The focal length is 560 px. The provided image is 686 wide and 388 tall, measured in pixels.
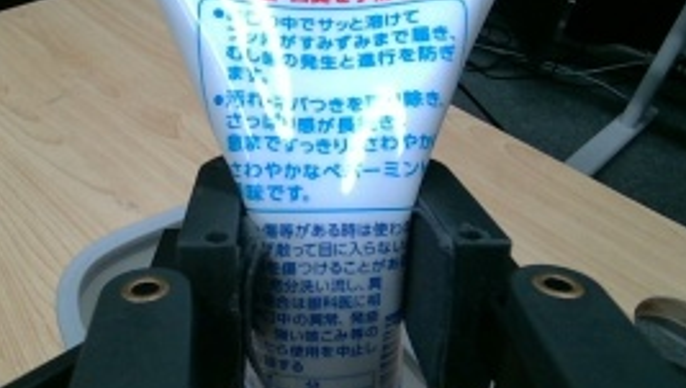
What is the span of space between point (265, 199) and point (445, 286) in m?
0.028

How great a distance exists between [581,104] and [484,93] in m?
0.299

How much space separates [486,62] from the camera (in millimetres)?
1940

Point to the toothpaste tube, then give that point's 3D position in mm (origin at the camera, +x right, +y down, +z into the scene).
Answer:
[325,78], at (-3, -17, 80)

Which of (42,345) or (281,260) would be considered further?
(42,345)

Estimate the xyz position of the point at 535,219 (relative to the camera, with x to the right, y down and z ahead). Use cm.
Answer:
(11.8, 1.5, 36.4)

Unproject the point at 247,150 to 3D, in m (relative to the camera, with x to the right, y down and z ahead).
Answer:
(-0.014, -0.006, 0.081)

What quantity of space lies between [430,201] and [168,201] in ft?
0.885

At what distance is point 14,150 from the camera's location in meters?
0.340

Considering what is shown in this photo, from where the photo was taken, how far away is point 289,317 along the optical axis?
0.085 m

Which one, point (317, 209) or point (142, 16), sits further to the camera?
point (142, 16)

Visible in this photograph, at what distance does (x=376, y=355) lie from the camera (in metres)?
0.089

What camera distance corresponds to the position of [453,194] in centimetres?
8.7

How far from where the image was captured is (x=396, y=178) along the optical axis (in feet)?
0.273

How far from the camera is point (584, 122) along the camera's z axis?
1751 mm

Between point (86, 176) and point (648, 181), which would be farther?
point (648, 181)

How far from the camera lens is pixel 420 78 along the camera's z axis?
0.082 metres

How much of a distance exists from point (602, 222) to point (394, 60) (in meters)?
0.331
